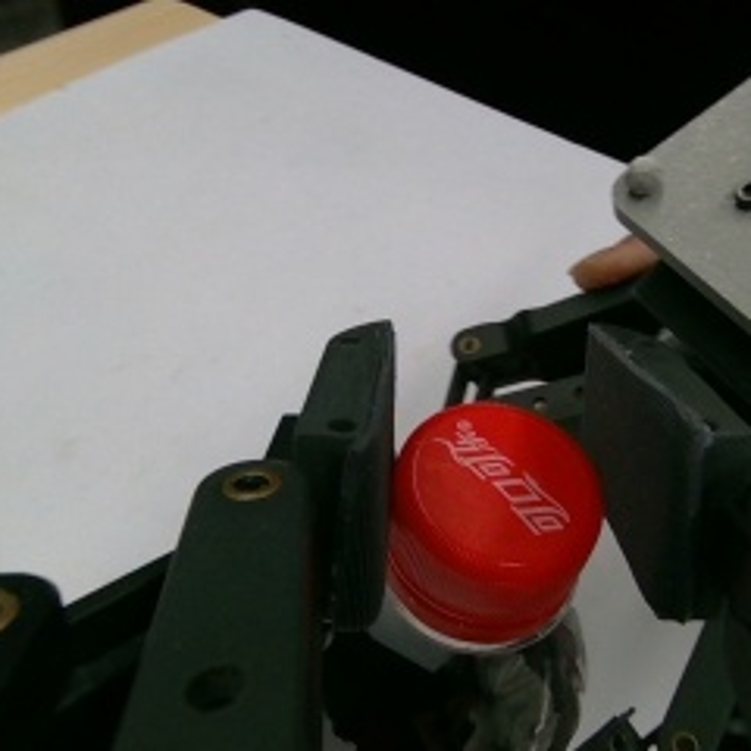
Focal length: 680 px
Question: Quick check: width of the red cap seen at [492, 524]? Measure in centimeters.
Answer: 2.7 cm

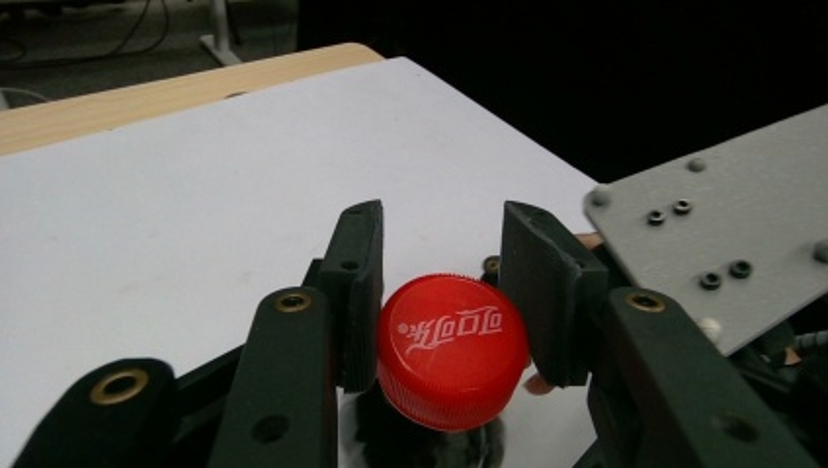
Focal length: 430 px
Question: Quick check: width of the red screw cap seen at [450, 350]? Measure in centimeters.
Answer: 3.1 cm

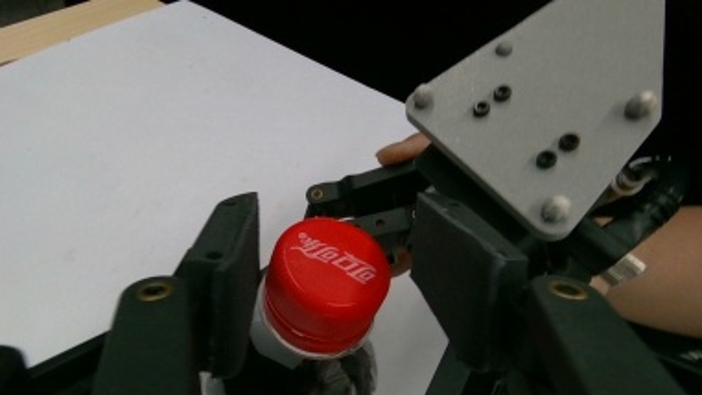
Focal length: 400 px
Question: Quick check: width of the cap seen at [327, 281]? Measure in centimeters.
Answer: 3.1 cm

